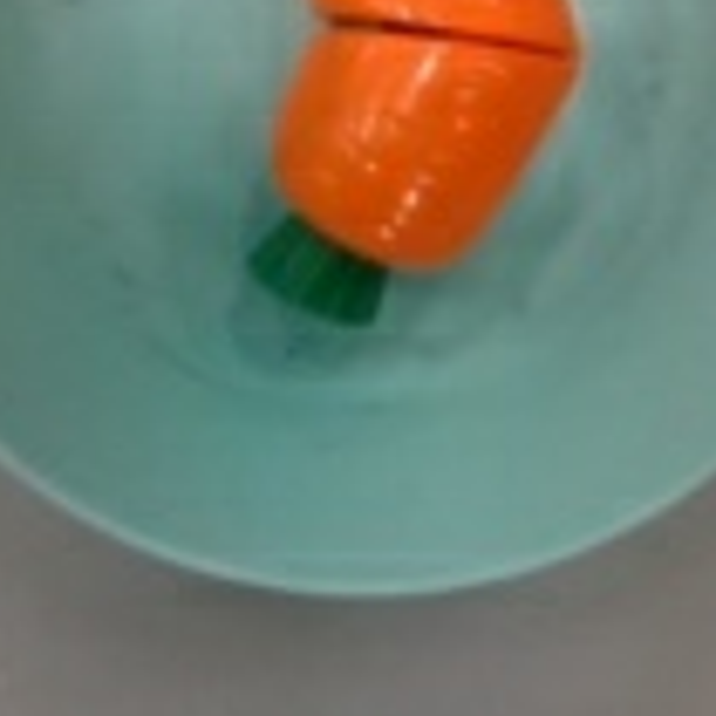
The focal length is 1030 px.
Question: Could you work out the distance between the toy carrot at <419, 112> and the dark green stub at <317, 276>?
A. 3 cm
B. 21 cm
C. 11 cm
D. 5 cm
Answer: A. 3 cm

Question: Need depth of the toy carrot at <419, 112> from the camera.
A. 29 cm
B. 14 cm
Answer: B. 14 cm

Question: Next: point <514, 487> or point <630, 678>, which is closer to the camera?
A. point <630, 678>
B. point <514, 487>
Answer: B. point <514, 487>

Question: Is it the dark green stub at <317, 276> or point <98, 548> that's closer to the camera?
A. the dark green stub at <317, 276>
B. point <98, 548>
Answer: A. the dark green stub at <317, 276>

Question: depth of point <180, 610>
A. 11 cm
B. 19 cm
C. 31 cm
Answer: B. 19 cm

